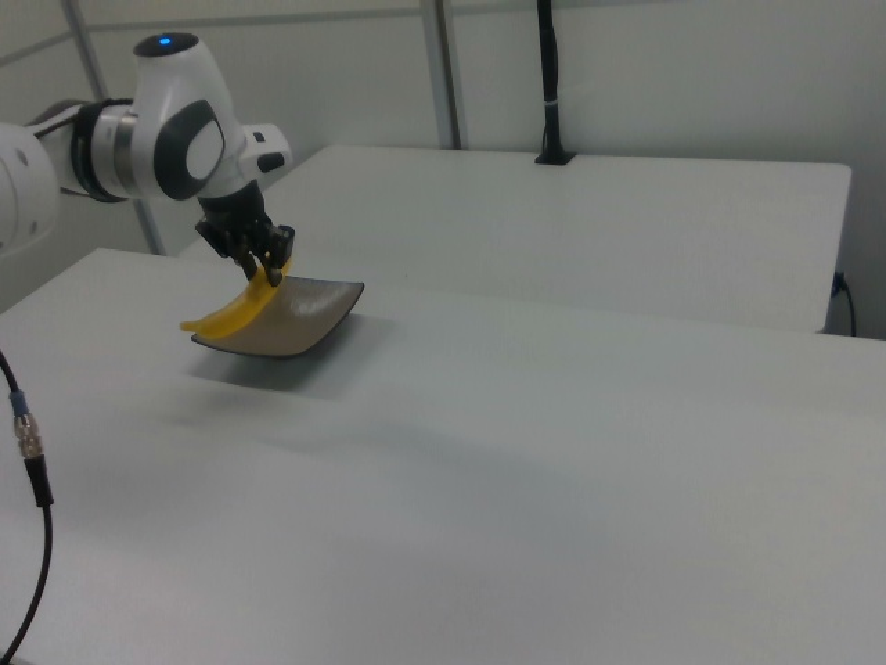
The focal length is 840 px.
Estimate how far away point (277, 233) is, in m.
1.063
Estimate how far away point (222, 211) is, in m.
1.017
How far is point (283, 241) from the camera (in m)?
1.059
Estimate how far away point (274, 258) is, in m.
1.093
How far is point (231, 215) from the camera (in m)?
1.023
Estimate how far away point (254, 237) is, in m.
1.076
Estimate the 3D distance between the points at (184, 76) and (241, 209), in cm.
19.0
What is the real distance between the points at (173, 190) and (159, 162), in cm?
3.5
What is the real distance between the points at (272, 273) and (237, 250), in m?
0.055
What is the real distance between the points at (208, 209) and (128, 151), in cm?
18.2
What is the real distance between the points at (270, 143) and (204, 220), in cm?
16.7
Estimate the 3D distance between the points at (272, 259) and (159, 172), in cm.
27.1
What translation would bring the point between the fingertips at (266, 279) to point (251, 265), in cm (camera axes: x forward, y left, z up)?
-0.7, 1.9, 1.8
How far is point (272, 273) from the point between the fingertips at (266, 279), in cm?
3.6
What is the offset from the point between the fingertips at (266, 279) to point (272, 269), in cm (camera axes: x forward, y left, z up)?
-3.5, -1.5, 1.1
